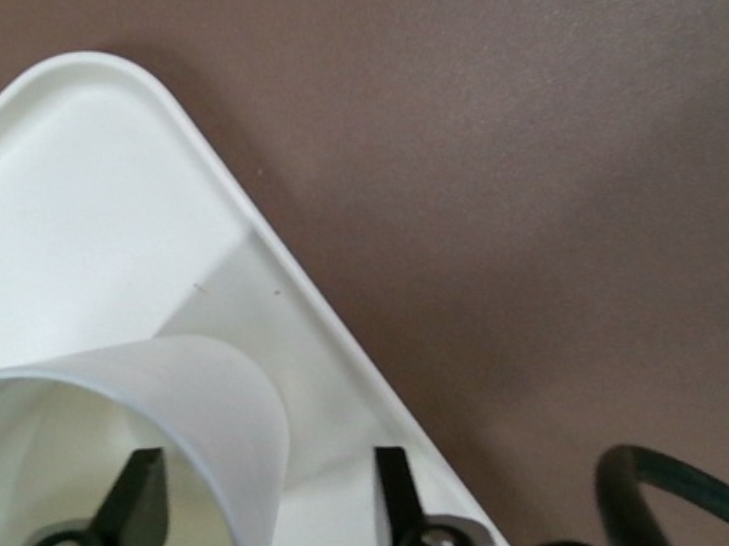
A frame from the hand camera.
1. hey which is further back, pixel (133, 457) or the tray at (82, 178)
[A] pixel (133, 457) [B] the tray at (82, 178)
[B]
